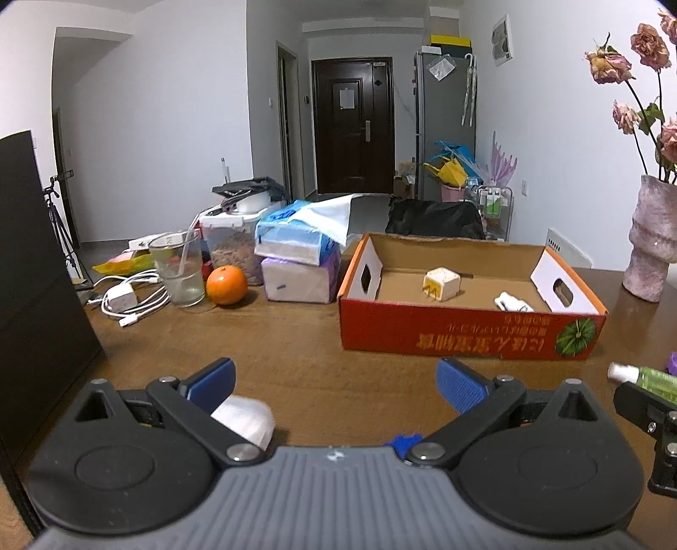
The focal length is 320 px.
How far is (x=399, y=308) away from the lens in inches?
12.50

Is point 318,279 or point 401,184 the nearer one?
point 318,279

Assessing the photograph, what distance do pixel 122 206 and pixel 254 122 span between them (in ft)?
5.67

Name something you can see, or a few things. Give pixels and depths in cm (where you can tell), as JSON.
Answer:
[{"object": "glass", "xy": [177, 268]}, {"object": "dark panel", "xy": [38, 270]}, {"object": "red cardboard box", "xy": [465, 334], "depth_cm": 31.6}, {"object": "white cap", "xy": [623, 372]}, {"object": "cream plug adapter", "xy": [441, 284], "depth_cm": 43.3}]

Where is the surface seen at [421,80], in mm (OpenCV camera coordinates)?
(754, -1815, 2358)

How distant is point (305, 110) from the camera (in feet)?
12.67

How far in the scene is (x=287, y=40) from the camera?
115.05 inches

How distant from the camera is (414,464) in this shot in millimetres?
57

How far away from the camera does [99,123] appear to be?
238.0 cm

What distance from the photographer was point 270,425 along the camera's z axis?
0.24 m

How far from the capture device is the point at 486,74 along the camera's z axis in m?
1.94

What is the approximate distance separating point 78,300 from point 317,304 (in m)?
0.35

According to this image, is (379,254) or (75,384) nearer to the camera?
(75,384)

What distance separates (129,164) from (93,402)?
345.1 cm

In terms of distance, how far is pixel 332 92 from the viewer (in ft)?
13.04

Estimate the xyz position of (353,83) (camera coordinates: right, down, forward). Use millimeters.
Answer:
(225, -2826, 3885)

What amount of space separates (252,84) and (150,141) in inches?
44.66

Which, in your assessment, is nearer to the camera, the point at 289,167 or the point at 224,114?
the point at 224,114
